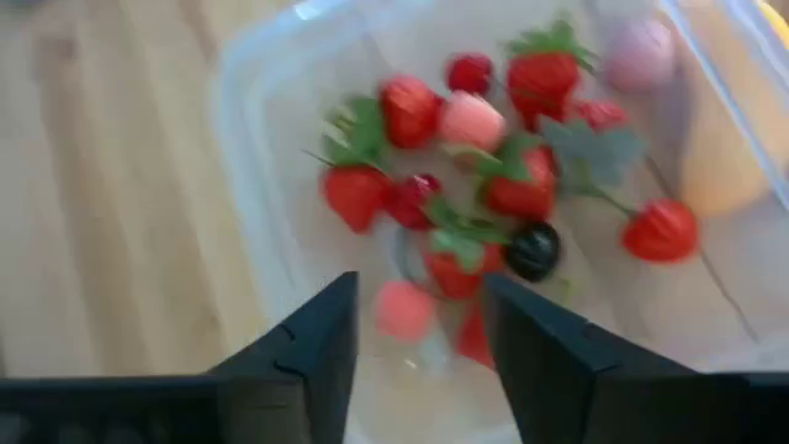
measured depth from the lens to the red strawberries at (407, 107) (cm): 17.1
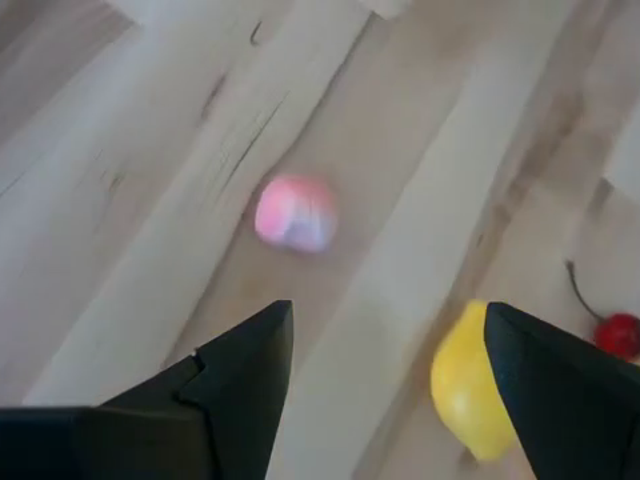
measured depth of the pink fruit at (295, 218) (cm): 16.2
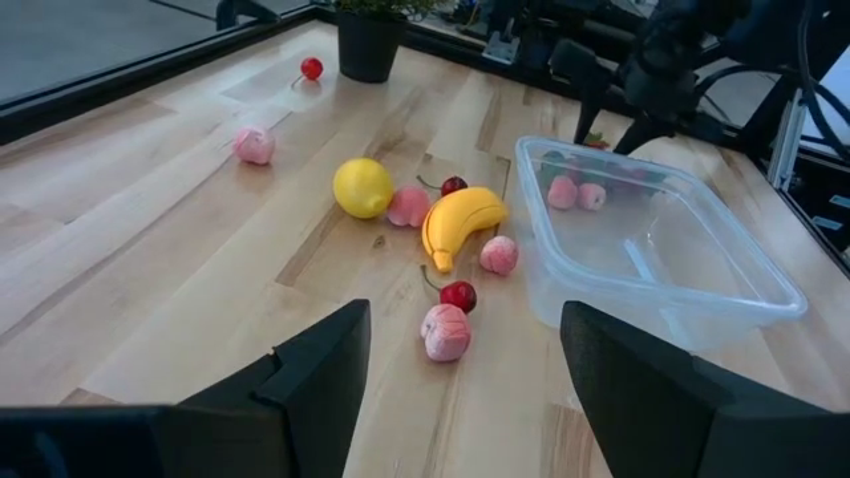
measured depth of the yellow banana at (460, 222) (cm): 38.4
